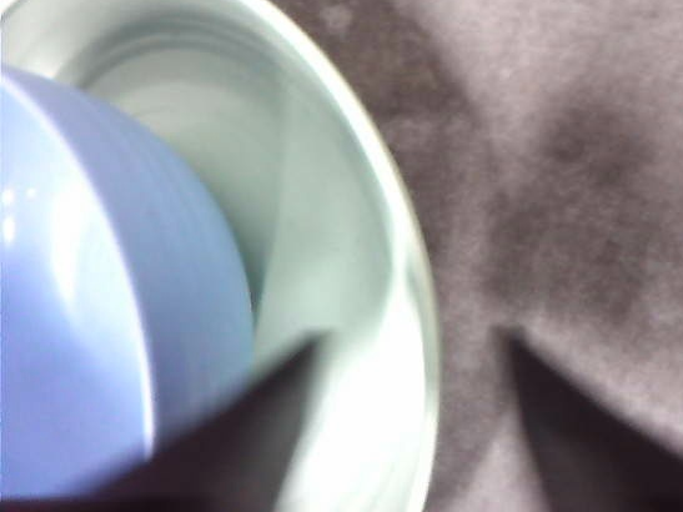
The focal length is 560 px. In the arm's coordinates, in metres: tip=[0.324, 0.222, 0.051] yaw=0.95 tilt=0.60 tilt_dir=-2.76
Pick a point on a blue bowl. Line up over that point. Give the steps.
Blue bowl: pixel (88, 325)
Going straight down, the gripper lands at: (414, 345)
Gap right in the image: about -0.114 m
Gap up in the image: about -0.011 m (as if seen from straight overhead; perspective puts the point's pixel above the landing spot)
Image right, in the arm's axes = (cos(yaw), sin(yaw)) = (cos(0.95), sin(0.95)) = (0.582, 0.813)
Image up, in the arm's axes = (-sin(yaw), cos(yaw)) = (-0.813, 0.582)
Move = gap right * image right + gap up * image up = -0.114 * (0.582, 0.813) + (-0.011) * (-0.813, 0.582) = (-0.057, -0.099) m
Goal = tip + move = (0.324, 0.222) + (-0.057, -0.099) = (0.267, 0.123) m
Length of the move = sqrt((-0.057)^2 + (-0.099)^2) = 0.114 m
Lined up before moving (within 0.02 m)? 0.114 >= 0.02, so no
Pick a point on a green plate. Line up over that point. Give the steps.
Green plate: pixel (337, 200)
Going straight down, the gripper lands at: (414, 345)
Gap right in the image: about -0.032 m
Gap up in the image: about 0.030 m
Image right, in the arm's axes = (cos(yaw), sin(yaw)) = (cos(0.95), sin(0.95)) = (0.582, 0.813)
Image up, in the arm's axes = (-sin(yaw), cos(yaw)) = (-0.813, 0.582)
Move = gap right * image right + gap up * image up = -0.032 * (0.582, 0.813) + 0.030 * (-0.813, 0.582) = (-0.043, -0.009) m
Goal = tip + move = (0.324, 0.222) + (-0.043, -0.009) = (0.281, 0.213) m
Length of the move = sqrt((-0.043)^2 + (-0.009)^2) = 0.044 m
Lined up before moving (within 0.02 m)? 0.044 >= 0.02, so no
